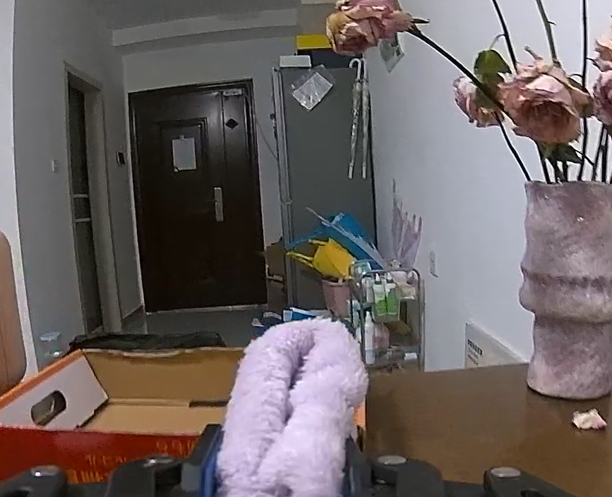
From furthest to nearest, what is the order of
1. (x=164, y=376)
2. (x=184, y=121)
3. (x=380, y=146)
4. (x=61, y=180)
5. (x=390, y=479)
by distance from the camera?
(x=184, y=121)
(x=61, y=180)
(x=380, y=146)
(x=164, y=376)
(x=390, y=479)

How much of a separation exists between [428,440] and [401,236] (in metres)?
2.05

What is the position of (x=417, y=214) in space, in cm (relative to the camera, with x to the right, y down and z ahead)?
(46.5, -14.6, 216.6)

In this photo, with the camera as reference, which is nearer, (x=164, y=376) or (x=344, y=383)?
(x=344, y=383)

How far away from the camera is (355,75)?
3.08 meters

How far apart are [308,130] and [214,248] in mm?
2149

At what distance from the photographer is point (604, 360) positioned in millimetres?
520

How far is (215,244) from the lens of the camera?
4.93 m

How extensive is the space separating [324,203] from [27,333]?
6.215ft

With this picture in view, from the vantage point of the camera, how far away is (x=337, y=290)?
269.8 centimetres

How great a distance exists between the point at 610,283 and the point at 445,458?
263 mm

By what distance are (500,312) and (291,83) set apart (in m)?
2.18

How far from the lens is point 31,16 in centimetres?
270.6

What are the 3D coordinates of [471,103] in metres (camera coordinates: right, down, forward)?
(0.199, -0.178, 0.594)

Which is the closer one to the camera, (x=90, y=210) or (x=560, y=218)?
(x=560, y=218)

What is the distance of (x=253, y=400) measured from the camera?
0.12m

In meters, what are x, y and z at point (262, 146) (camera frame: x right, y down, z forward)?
(-0.395, -0.958, 4.869)

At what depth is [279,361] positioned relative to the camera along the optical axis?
12.9cm

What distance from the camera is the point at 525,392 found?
561mm

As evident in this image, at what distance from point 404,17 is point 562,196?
24.8cm

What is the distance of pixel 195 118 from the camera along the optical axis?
15.773 feet

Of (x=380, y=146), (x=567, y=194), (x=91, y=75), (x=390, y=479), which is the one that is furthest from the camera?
(x=91, y=75)

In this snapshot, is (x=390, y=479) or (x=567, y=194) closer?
(x=390, y=479)
